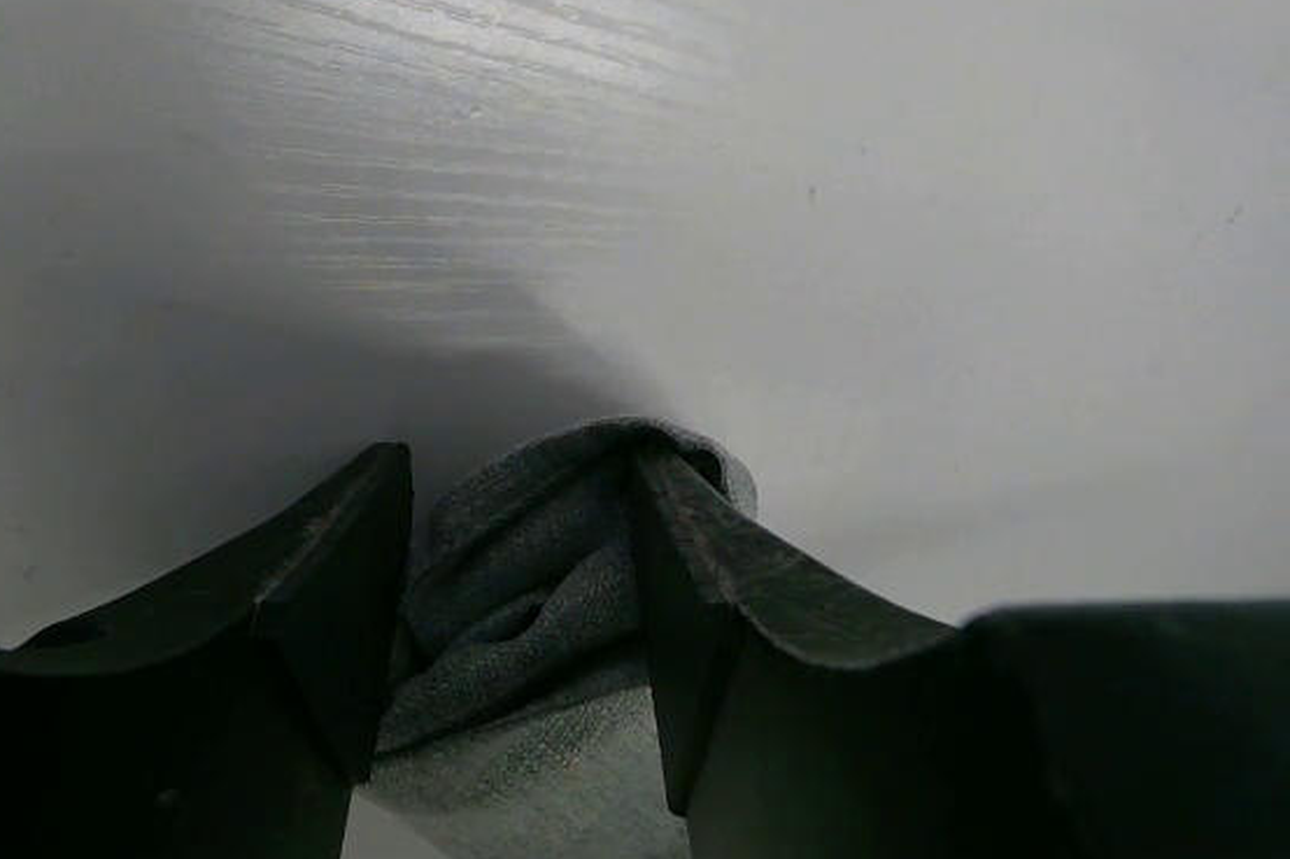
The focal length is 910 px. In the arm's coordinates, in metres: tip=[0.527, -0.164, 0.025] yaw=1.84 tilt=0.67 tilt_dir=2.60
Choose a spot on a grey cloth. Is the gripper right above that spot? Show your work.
Grey cloth: pixel (515, 736)
Where the gripper would land: (491, 431)
Error right in the image ≈ -0.010 m, ignoring height (the point only appears right of the landing spot because of the viewpoint)
Error up in the image ≈ -0.042 m
Image right, in the arm's axes = (cos(yaw), sin(yaw)) = (cos(1.84), sin(1.84)) = (-0.266, 0.964)
Image up, in the arm's axes = (-sin(yaw), cos(yaw)) = (-0.964, -0.266)
Move = error right × image right + error up × image up = -0.010 × (-0.266, 0.964) + (-0.042) × (-0.964, -0.266) = (0.043, 0.002) m
Target = tip + move = (0.527, -0.164) + (0.043, 0.002) = (0.570, -0.162) m
Distance to move = √(0.043² + 0.002²) = 0.043 m
Lined up (within 0.02 m)? 0.043 ≥ 0.02, so no
